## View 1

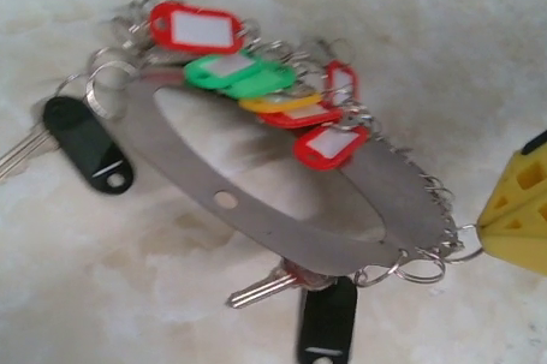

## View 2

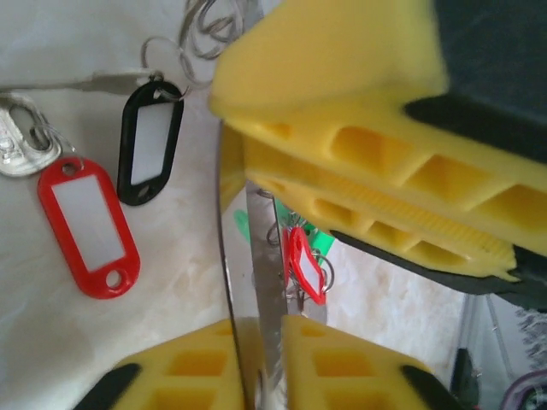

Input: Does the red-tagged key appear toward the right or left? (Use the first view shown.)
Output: left
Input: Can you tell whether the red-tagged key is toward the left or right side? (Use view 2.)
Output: left
